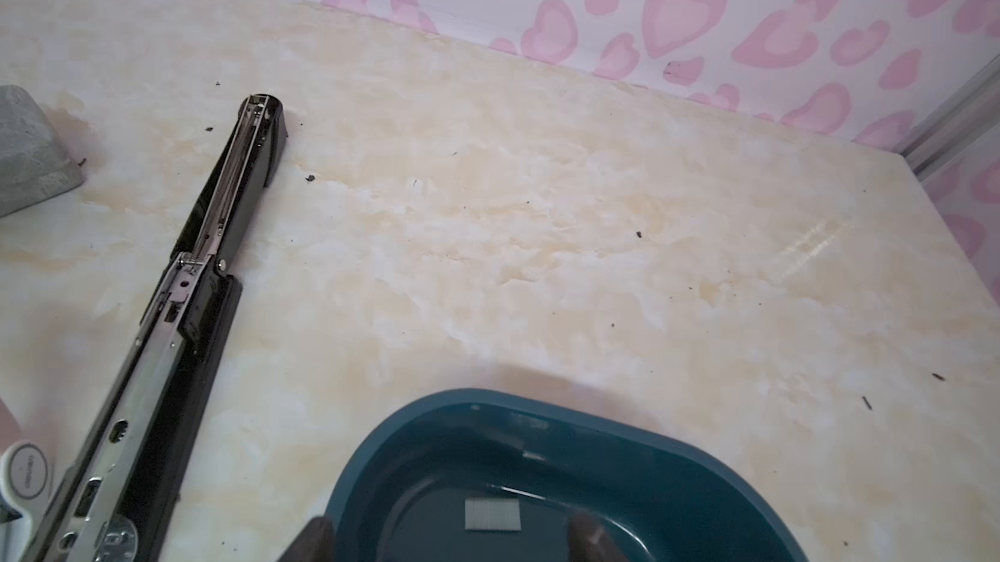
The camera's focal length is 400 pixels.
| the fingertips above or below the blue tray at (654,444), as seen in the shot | below |
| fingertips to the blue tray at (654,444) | 0.10 metres |
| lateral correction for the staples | right |
